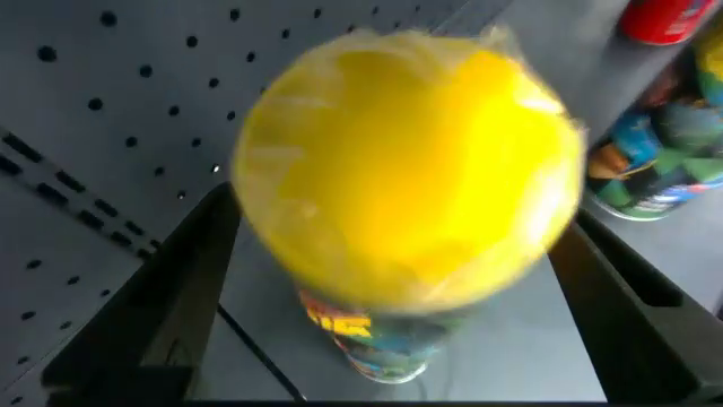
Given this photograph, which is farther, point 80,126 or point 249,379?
point 249,379

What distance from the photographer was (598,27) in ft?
1.306

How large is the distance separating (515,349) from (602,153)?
156 mm

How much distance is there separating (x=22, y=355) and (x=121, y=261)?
0.067m

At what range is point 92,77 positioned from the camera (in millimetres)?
154

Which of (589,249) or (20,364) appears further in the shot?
(20,364)

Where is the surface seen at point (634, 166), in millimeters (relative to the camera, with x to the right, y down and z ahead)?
(182, -32, 247)

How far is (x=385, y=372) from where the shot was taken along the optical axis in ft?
0.635

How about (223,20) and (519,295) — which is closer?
(223,20)

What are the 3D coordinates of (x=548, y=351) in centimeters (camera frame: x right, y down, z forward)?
(12.2, 8.9, 24.4)

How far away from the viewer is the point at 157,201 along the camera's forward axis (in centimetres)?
21.7

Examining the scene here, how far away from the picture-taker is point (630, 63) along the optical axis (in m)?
0.368

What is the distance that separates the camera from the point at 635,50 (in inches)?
14.85

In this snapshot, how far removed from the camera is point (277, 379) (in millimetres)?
247

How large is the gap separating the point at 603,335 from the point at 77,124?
206mm

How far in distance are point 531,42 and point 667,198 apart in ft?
0.737

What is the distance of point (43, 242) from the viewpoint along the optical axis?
0.179 m

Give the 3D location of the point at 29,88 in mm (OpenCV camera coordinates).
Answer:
(-125, -48, 141)

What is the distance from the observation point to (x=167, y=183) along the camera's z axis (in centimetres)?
21.6

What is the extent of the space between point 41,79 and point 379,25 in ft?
0.709

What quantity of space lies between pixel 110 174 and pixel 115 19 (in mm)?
74

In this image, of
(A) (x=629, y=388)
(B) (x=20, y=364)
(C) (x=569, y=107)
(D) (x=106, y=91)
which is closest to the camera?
(A) (x=629, y=388)

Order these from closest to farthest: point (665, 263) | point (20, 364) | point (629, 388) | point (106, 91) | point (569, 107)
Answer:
point (629, 388) < point (106, 91) < point (20, 364) < point (665, 263) < point (569, 107)
